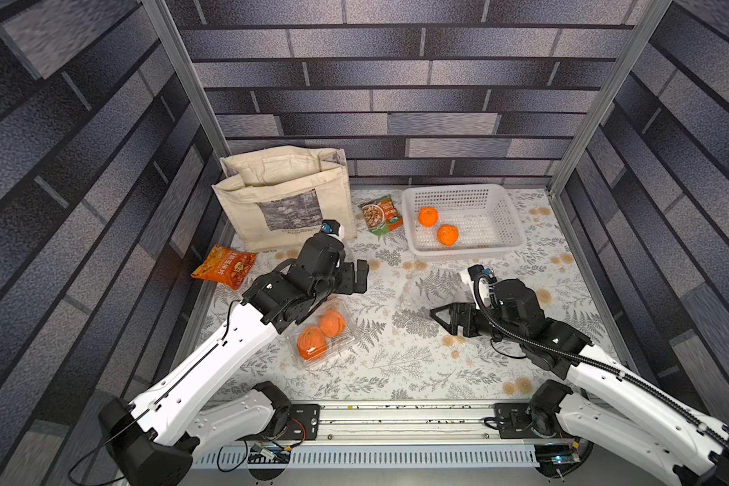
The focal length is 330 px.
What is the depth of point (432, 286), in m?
0.98
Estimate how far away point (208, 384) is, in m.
0.42
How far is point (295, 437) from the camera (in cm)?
73.3
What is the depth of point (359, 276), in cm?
66.4
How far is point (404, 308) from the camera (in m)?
0.93
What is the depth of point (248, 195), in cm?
86.2
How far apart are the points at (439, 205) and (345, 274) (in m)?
0.57
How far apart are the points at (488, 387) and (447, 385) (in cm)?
9.9
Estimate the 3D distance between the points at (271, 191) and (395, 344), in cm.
51.7
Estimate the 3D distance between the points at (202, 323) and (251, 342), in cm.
59.5
